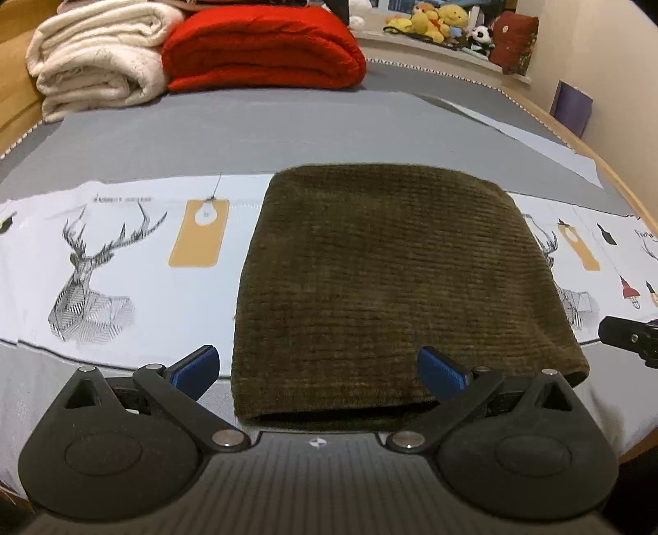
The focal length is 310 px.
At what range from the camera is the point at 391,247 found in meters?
0.257

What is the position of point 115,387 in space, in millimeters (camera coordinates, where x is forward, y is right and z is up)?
(77, -66, -36)

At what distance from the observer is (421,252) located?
26.0 centimetres

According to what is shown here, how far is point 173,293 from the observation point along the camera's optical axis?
0.919 ft

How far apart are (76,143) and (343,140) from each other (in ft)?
2.133

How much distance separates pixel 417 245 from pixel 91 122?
919 mm

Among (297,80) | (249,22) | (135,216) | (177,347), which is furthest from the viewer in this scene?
(297,80)

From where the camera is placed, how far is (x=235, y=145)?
1.588 feet

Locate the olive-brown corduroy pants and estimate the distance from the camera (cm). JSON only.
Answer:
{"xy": [394, 280], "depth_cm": 24.3}

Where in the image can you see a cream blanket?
(98,54)

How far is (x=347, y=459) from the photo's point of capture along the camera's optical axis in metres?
0.054

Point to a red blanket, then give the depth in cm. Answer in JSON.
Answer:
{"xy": [263, 45], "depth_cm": 60.3}

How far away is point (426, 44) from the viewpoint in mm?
1004

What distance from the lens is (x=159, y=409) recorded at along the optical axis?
70mm

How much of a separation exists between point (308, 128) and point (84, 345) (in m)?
0.517

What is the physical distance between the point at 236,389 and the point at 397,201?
0.219 metres

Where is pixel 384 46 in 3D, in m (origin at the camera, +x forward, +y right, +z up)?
(1.016, 0.267, 0.970)

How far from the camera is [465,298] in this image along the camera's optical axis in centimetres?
24.2

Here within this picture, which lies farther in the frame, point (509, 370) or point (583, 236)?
point (583, 236)

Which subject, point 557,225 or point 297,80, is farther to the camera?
point 297,80
